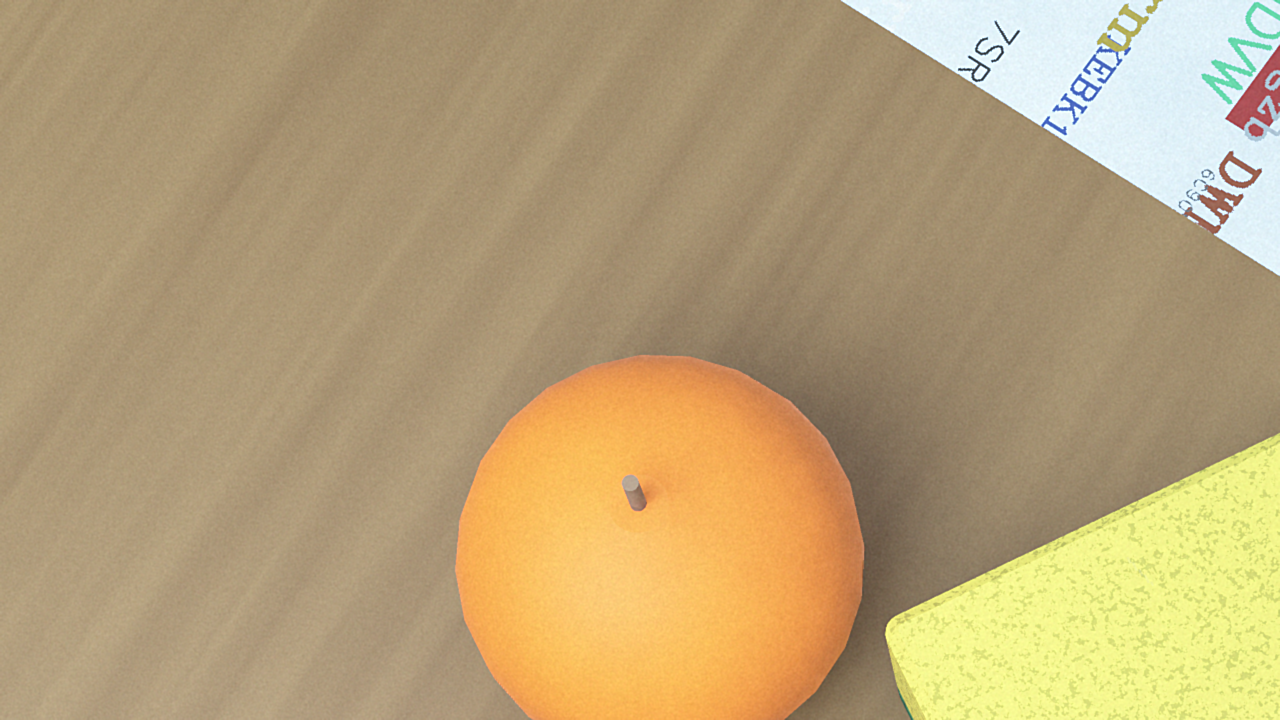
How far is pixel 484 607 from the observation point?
2.027 feet

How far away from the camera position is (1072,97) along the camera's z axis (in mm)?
680

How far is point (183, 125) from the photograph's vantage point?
0.697 meters

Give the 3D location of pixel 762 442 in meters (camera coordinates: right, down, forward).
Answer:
(0.018, 0.012, 0.613)

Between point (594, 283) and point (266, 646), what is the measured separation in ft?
0.262

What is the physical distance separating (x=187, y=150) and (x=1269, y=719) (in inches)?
8.27

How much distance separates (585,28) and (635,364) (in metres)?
0.090

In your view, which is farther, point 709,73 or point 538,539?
point 709,73

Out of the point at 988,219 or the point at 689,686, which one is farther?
the point at 988,219

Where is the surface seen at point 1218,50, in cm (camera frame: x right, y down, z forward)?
(9.5, -5.1, 68.0)

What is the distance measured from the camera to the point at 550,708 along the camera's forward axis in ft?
2.027

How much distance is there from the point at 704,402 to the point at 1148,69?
0.112 meters

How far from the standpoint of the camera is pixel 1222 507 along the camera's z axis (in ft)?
2.020

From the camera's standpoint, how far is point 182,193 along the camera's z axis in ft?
2.274

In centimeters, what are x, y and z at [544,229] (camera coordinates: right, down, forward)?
(-1.6, -2.2, 68.3)

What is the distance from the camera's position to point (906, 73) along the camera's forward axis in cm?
68.5

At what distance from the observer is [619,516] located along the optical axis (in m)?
0.605

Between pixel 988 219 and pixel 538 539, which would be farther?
pixel 988 219

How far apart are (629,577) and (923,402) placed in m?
0.082

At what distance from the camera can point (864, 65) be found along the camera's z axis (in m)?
0.686

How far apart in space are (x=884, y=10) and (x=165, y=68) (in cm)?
12.2
